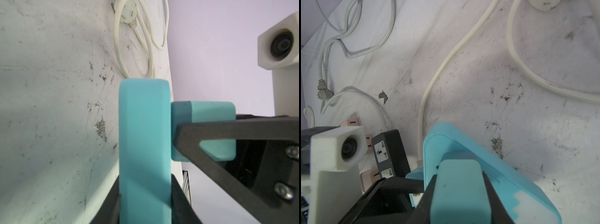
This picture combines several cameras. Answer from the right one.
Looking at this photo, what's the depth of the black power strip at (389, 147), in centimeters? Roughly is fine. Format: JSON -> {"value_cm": 24}
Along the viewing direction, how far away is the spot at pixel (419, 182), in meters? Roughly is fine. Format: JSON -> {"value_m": 0.14}
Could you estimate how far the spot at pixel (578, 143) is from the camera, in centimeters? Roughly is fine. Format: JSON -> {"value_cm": 13}
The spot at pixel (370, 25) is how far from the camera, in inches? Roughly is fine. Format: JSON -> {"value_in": 12}
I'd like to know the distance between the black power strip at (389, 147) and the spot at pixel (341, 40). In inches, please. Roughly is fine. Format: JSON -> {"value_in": 13}
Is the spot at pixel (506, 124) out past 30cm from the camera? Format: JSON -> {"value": false}
